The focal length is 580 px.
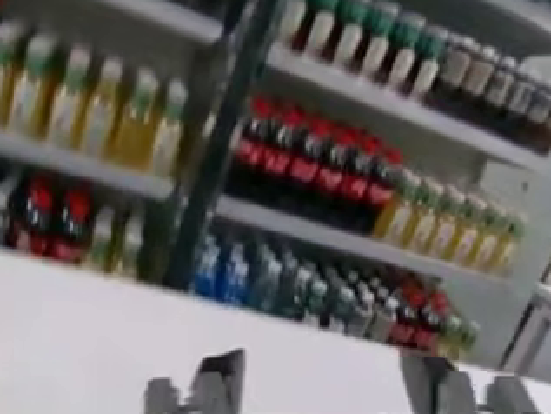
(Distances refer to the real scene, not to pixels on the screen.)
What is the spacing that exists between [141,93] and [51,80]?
7.19 inches

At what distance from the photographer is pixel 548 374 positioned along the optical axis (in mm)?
2487

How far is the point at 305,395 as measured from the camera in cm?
50.4

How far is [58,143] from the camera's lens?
4.017 feet

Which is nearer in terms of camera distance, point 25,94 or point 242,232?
point 25,94

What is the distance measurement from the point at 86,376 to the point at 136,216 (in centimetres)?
103.3

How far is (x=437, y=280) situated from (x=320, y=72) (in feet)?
2.778

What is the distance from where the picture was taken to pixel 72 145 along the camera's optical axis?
1237 mm

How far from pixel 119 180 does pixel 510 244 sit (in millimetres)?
1056

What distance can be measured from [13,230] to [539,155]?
135.2 cm

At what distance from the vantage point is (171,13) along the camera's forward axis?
1.206 meters

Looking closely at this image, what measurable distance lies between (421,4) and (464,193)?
55.3cm

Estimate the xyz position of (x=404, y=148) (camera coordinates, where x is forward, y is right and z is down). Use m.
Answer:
(1.778, 0.400, -0.179)

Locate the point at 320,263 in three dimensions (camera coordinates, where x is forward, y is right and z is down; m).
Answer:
(1.630, 0.129, 0.162)

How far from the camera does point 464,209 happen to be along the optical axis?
1512mm

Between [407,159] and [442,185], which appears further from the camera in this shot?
[407,159]

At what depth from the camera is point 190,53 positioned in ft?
4.975

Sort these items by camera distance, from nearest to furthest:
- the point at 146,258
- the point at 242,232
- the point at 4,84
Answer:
the point at 4,84 < the point at 146,258 < the point at 242,232

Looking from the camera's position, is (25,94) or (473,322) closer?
(25,94)

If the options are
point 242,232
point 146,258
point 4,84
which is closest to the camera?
point 4,84

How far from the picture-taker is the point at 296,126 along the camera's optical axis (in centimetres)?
136.5

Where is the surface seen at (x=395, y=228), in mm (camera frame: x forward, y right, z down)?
(1476, 311, 57)

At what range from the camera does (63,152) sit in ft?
3.983
